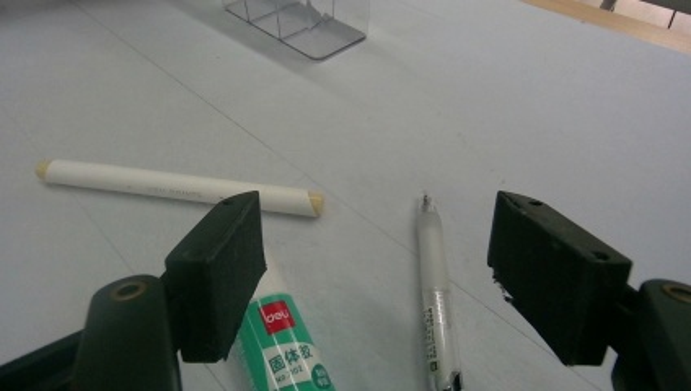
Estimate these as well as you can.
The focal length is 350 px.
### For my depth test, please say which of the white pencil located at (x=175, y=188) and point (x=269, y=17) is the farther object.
point (x=269, y=17)

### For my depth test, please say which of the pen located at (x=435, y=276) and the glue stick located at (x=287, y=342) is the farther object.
the pen

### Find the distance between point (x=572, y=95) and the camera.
~24.5 cm

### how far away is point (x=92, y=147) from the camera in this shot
~20.2 cm

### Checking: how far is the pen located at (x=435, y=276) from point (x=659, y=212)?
~13.5 cm

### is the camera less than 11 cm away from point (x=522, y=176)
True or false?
false

